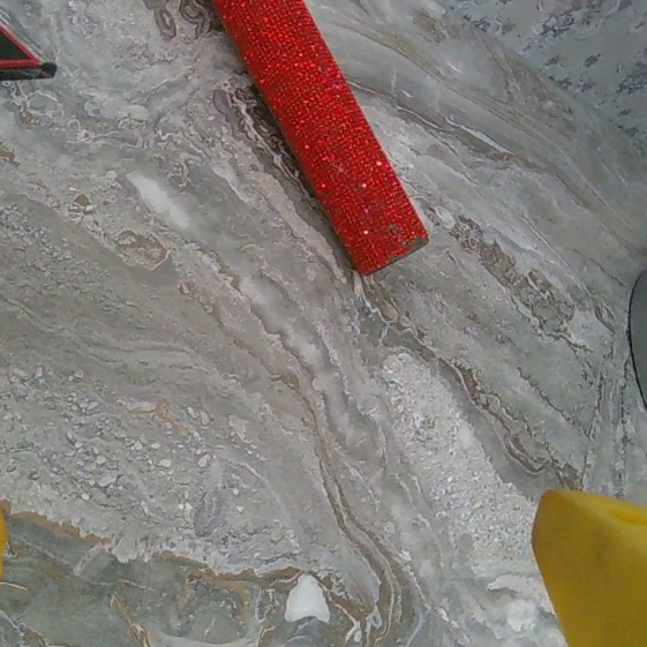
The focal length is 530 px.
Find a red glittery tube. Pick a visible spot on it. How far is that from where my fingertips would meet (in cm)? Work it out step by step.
Where the fingertips would meet: pixel (266, 523), depth ≈ 9.3 cm
Red glittery tube: pixel (276, 37), depth ≈ 25.0 cm
Forward = object depth − fingertip depth = 25.0 − 9.3 = 15.7 cm
Right of the fingertips ≈ 0.7 cm
Down from the fingertips ≈ -17.2 cm
Total distance = √(forward² + right² + down²) = √(15.7² + 0.7² + (-17.2)²) = 23.3 cm
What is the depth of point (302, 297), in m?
0.256
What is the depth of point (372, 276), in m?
0.284
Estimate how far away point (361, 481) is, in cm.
24.3
